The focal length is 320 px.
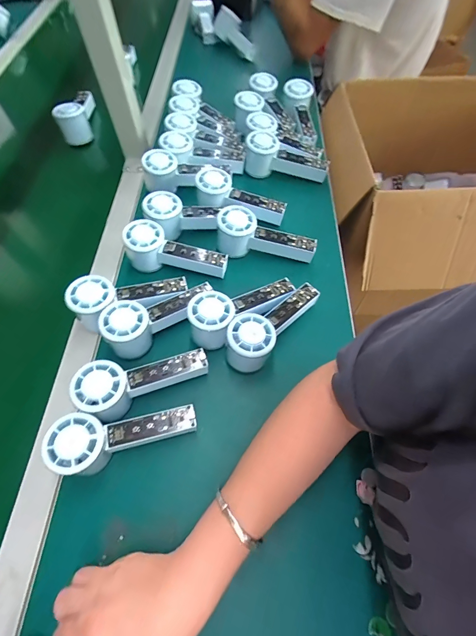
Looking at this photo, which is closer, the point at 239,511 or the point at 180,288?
the point at 239,511

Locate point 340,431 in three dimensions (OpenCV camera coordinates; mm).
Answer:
(99, 109, 306)

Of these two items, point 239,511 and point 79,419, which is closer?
point 239,511

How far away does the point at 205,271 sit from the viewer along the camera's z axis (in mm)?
474

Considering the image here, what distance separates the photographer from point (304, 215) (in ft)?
2.051

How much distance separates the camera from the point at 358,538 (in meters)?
0.327

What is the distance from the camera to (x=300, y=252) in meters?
0.480

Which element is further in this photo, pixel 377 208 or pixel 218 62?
pixel 218 62

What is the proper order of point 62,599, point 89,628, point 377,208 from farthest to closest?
point 377,208 → point 62,599 → point 89,628

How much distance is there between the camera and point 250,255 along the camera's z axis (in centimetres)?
50.5

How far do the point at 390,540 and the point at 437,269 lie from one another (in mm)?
534

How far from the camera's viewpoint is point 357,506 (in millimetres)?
339

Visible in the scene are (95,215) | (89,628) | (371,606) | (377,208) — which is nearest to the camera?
(89,628)

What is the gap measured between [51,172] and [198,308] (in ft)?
1.860

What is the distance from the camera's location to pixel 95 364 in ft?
1.176

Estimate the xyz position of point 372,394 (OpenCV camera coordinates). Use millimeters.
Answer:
(107, 61, 252)

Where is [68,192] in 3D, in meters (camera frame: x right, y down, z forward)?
(-0.396, -0.294, 0.742)

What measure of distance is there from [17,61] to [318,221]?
107.7cm

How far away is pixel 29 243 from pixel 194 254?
64.4 cm

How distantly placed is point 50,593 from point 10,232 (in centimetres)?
82.6

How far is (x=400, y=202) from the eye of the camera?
0.548m

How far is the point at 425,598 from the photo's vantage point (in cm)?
20.2

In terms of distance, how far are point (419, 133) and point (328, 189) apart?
64.5cm
